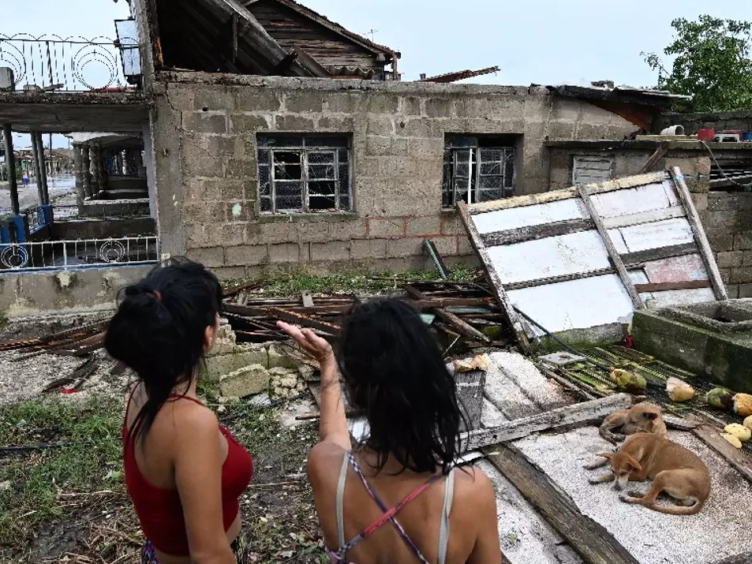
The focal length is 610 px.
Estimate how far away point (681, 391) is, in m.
5.406
